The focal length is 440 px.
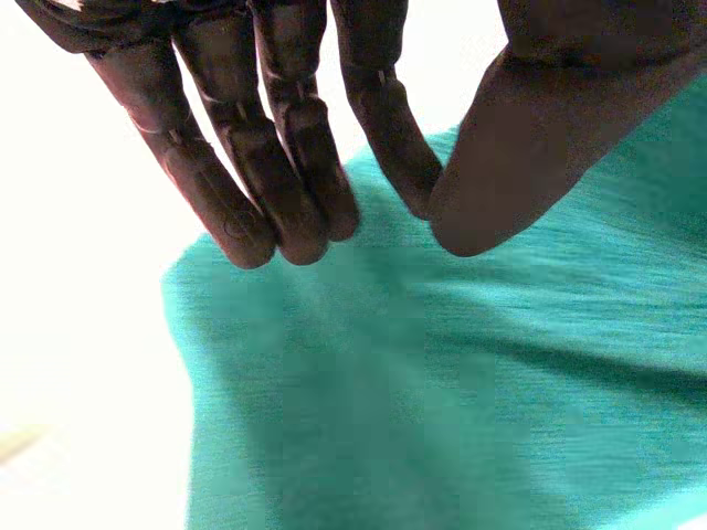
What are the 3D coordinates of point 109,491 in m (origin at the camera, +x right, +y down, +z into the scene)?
(-0.099, 0.090, 0.173)

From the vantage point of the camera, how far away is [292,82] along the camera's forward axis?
0.130 m

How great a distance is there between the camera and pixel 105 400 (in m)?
0.205

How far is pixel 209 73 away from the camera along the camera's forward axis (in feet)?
0.369

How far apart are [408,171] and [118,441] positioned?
16.9 cm

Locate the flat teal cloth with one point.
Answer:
(442, 387)

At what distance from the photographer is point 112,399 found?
0.674 feet

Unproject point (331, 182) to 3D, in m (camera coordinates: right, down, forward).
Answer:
(-0.007, -0.027, 0.134)

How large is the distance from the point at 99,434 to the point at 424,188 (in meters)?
0.178

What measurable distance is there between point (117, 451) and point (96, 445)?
0.038ft

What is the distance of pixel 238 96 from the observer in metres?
0.120

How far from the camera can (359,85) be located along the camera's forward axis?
0.139 meters

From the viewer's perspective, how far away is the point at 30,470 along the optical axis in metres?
0.187

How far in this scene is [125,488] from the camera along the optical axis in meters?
0.173

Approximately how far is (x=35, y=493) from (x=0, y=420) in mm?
51
